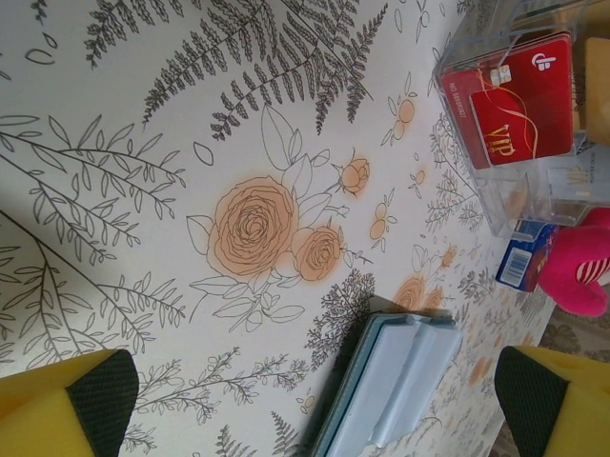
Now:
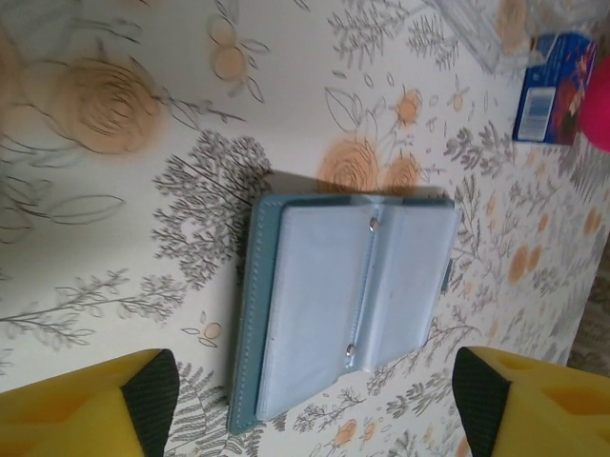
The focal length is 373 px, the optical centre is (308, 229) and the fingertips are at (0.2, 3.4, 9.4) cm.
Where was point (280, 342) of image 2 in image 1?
[352, 417]
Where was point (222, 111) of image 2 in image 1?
[365, 257]
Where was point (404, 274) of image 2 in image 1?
[420, 374]
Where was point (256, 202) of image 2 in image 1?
[369, 318]
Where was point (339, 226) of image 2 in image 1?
[401, 338]
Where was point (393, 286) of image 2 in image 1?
[413, 383]
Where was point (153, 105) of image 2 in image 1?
[338, 252]
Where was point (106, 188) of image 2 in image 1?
[300, 301]
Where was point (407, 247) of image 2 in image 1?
[428, 355]
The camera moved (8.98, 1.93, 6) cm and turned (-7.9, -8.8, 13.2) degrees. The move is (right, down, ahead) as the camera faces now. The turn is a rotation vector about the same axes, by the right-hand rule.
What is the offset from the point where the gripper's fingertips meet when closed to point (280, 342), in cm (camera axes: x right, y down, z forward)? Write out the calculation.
Same point in image 1: (352, 417)
Lens distortion: small
Without the rotation = (352, 417) rotated by (7.9, 8.8, -13.2) degrees = (443, 341)
Shift in x = 443 - 280 = 163 px
Pixels from centre = 443 - 308 = 135 px
Depth = (focal length * move right - pixels from centre * move ahead) / shift = (373 * 8.98 - 135 * 6) / 163 = (3349.54 - 810) / 163 = 2539.54 / 163 = 15.6 cm
Right of the camera = (x - centre x) * depth / focal length = (280 - 308) * 15.6 / 373 = -1.2 cm
Down from the camera = (y - centre y) * depth / focal length = (342 - 229) * 15.6 / 373 = 4.7 cm
From the fingertips = (right, down, depth) - fingertips = (-1.2, 4.7, 15.6) - (0.2, 3.4, 9.4) = (-1.4, 1.3, 6.2) cm
Between the fingers? no
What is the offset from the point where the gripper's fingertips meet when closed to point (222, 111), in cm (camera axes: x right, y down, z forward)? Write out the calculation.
Same point in image 1: (365, 257)
Lens distortion: small
Without the rotation = (365, 257) rotated by (7.9, 8.8, -13.2) degrees = (424, 185)
Shift in x = 424 - 222 = 202 px
Pixels from centre = 424 - 308 = 116 px
Depth = (focal length * move right - pixels from centre * move ahead) / shift = (373 * 8.98 - 116 * 6) / 202 = (3349.54 - 696) / 202 = 2653.54 / 202 = 13.1 cm
Right of the camera = (x - centre x) * depth / focal length = (222 - 308) * 13.1 / 373 = -3.0 cm
Down from the camera = (y - centre y) * depth / focal length = (111 - 229) * 13.1 / 373 = -4.1 cm
From the fingertips = (right, down, depth) - fingertips = (-3.0, -4.1, 13.1) - (0.2, 3.4, 9.4) = (-3.2, -7.5, 3.7) cm
Between the fingers? no
